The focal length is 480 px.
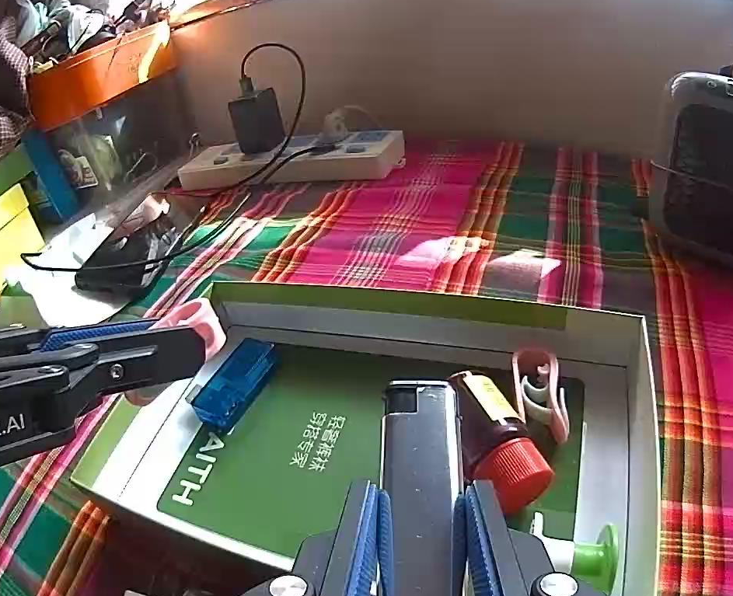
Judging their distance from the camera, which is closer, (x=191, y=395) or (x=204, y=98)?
(x=191, y=395)

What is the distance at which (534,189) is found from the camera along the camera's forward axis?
38.9cm

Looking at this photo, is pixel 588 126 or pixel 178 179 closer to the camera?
pixel 588 126

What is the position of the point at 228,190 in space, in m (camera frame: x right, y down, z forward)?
(-0.145, -0.116, 0.485)

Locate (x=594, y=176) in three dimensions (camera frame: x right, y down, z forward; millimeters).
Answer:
(206, -119, 399)

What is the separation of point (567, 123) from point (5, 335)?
1.632ft

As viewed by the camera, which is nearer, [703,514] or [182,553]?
[703,514]

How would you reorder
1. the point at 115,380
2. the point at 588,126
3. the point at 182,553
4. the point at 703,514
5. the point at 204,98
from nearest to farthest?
1. the point at 115,380
2. the point at 703,514
3. the point at 182,553
4. the point at 588,126
5. the point at 204,98

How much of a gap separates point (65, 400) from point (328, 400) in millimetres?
153

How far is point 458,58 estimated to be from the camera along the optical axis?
1.513ft

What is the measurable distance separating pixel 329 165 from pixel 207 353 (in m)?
0.321

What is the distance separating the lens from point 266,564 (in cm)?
13.8

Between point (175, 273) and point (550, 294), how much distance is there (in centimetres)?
28.6

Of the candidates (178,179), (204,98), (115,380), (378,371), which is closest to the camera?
(115,380)

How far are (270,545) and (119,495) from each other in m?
0.091

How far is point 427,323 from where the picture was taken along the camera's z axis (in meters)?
0.242

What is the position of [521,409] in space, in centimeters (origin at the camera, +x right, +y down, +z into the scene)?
(6.5, 4.6, 19.0)

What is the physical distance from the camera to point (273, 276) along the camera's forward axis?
0.337 metres

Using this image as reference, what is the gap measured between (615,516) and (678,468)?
42 mm

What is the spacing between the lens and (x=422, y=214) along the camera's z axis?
0.376 metres

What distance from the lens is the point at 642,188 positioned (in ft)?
1.228

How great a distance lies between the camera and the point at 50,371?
97 millimetres

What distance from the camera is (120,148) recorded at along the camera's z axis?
0.573 metres
